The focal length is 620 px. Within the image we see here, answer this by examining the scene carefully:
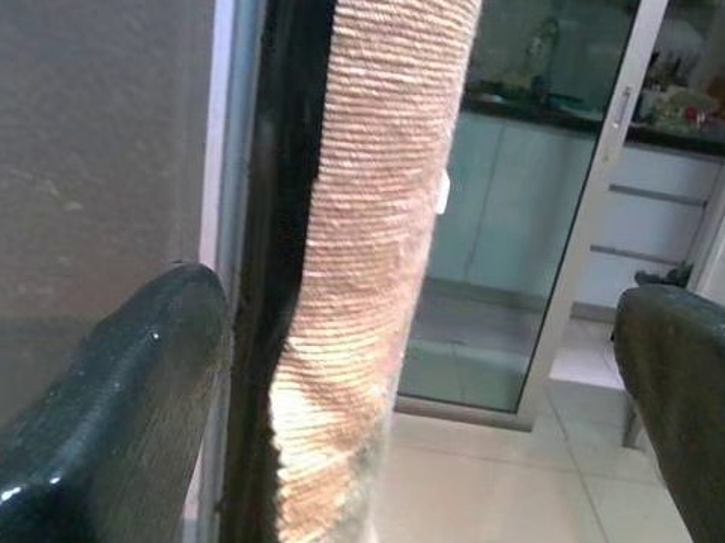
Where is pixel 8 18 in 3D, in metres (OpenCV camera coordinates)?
(-0.059, -0.042, 0.100)

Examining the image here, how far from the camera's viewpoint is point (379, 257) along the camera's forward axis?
4.61 inches

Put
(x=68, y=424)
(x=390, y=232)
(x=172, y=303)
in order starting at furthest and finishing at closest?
(x=390, y=232)
(x=172, y=303)
(x=68, y=424)

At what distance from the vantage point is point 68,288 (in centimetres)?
12.4

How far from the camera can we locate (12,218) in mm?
117

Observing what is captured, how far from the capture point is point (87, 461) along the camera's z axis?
6.0 centimetres

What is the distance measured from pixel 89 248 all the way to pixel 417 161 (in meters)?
0.066

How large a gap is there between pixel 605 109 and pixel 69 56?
1.230m

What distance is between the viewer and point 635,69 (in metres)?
1.125

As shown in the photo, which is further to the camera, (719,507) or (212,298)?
(212,298)

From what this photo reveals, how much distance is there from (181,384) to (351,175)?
46mm

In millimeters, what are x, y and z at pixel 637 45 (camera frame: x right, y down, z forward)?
(514, -423, 1107)

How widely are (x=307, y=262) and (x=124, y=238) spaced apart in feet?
0.123

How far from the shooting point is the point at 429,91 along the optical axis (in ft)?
0.349

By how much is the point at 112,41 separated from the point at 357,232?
2.09 inches

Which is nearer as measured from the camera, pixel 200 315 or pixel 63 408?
pixel 63 408

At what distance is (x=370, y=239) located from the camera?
114 mm

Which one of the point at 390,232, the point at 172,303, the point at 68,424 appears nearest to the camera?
the point at 68,424

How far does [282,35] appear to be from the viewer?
95 millimetres

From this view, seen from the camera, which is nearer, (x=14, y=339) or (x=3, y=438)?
(x=3, y=438)

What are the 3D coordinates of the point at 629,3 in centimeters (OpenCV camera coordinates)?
(50.4, -50.6, 111.2)

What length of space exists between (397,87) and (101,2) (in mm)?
51

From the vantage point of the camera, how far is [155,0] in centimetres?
9.9
